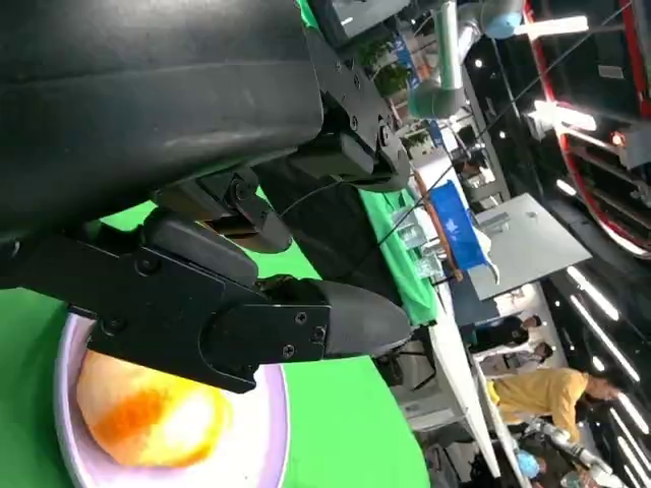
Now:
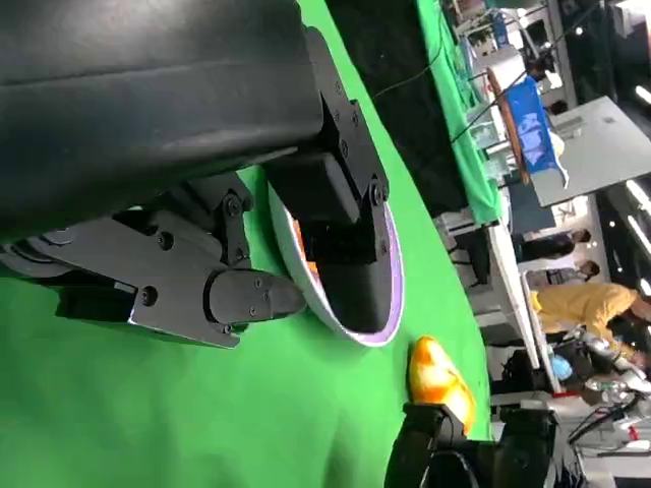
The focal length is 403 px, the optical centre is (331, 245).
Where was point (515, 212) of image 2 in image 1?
[456, 307]
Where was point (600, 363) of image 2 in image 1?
[567, 457]
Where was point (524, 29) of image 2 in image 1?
[456, 133]
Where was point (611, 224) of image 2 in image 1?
[557, 304]
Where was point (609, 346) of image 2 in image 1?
[571, 438]
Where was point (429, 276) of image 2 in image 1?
[347, 401]
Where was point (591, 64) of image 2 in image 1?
[516, 162]
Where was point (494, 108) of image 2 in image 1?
[419, 209]
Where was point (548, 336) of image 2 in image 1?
[511, 428]
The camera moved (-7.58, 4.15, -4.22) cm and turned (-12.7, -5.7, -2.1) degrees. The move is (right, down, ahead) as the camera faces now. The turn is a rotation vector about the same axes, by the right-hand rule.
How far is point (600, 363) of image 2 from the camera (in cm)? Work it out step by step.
Match in image 1: (567, 457)
Lens distortion: small
Corrected for the turn = (567, 457) rotated by (12.7, 5.7, 2.1) degrees = (593, 371)
Disparity in y = 371 - 363 = 8 px, too small to triangulate
Depth: about 214.6 cm
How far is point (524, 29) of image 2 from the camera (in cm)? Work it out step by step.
Match in image 1: (456, 133)
Lens distortion: small
Corrected for the turn = (456, 133) rotated by (12.7, 5.7, 2.1) degrees = (522, 28)
Disparity in x = 522 - 524 = -2 px, too small to triangulate
Depth: about 498.8 cm
